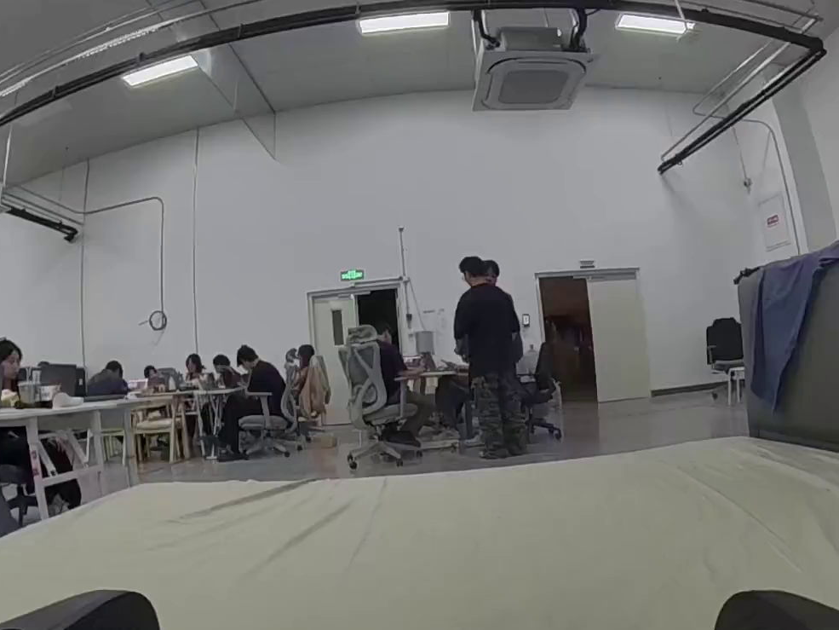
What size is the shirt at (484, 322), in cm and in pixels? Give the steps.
True size ≈ 70.8 cm
Edge pixels: (477, 284), (495, 372)
Apparent size = sqrt((495 - 477)^2 + (372 - 284)^2) = 90 px
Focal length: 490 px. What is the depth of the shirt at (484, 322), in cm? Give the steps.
Distance = focal length * true size / apparent size = 490 * 70.8 / 90 = 385.5 cm
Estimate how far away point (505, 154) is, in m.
7.360
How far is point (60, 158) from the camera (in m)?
6.971
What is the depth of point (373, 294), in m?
7.373
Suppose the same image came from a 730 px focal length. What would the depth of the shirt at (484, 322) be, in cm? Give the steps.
Distance = focal length * true size / apparent size = 730 * 70.8 / 90 = 574.3 cm
